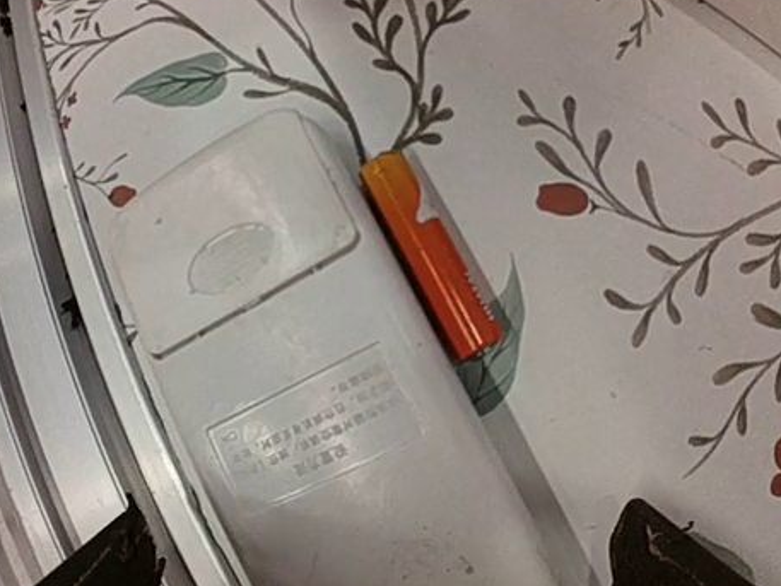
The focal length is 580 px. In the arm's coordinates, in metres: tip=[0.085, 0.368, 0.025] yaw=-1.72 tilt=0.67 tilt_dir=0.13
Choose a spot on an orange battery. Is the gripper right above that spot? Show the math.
Orange battery: pixel (409, 212)
Where the gripper would land: (383, 543)
Offset right in the picture: about 0.006 m
Offset up in the picture: about 0.061 m
Picture right, in the arm's axes = (cos(yaw), sin(yaw)) = (cos(-1.72), sin(-1.72)) = (-0.149, -0.989)
Picture up, in the arm's axes = (-sin(yaw), cos(yaw)) = (0.989, -0.149)
Move = offset right * picture right + offset up * picture up = 0.006 * (-0.149, -0.989) + 0.061 * (0.989, -0.149) = (0.059, -0.015) m
New position = tip + move = (0.085, 0.368) + (0.059, -0.015) = (0.144, 0.353) m
Distance to move = sqrt(0.059^2 + (-0.015)^2) = 0.061 m
Lined up (within 0.02 m)? 0.061 >= 0.02, so no
